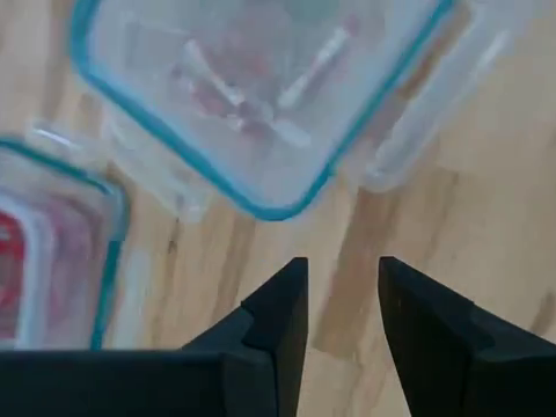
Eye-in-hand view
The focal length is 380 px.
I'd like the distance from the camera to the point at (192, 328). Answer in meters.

The camera is 0.335 m from the point at (192, 328).

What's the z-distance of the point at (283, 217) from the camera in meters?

0.290 m or so.

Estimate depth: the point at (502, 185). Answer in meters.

It's about 0.229 m away.

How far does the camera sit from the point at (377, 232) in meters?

0.264 m.

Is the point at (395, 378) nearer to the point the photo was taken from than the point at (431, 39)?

no

